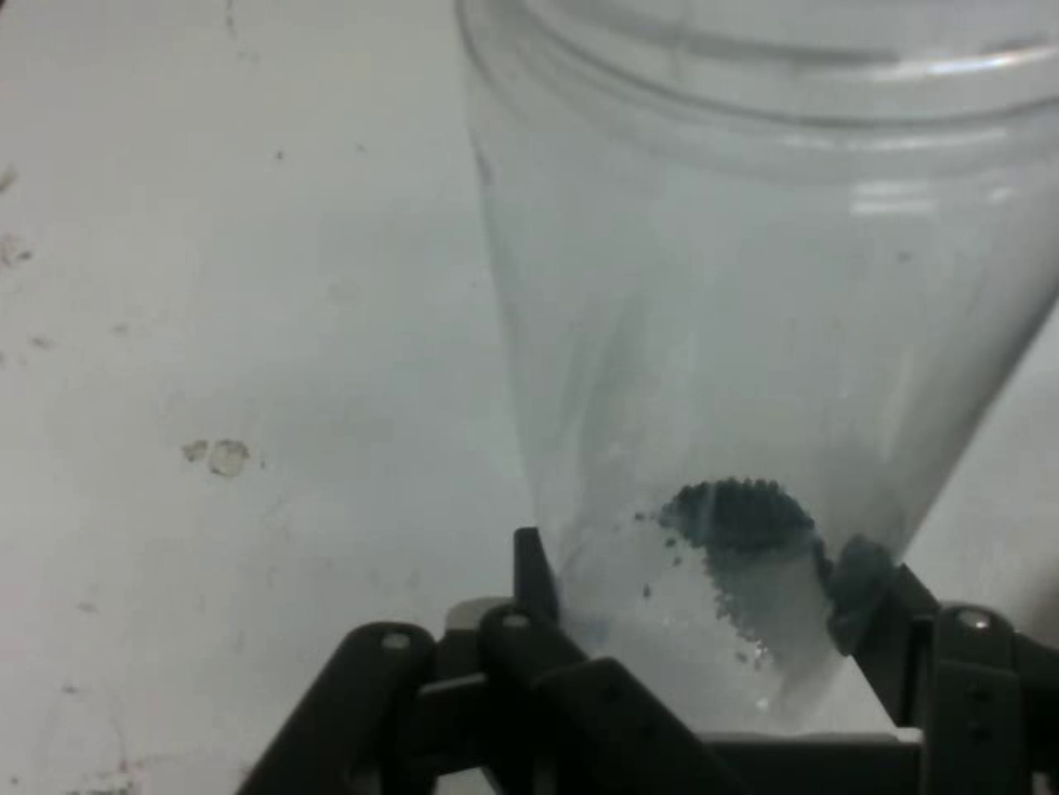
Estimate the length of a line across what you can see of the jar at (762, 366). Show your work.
True span ≈ 14.9 cm
Opposite edges: (510, 366), (1013, 366)
Span in the image = 1013 − 510 = 503 px
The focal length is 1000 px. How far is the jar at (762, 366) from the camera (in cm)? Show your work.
Depth = focal length × true span / span in the image = 1000 × 14.9 / 503 = 29.6 cm
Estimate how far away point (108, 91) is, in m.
0.401
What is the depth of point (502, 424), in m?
0.301
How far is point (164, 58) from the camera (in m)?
0.409
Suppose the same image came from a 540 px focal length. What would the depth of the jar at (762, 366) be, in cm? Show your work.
Depth = focal length × true span / span in the image = 540 × 14.9 / 503 = 16.0 cm
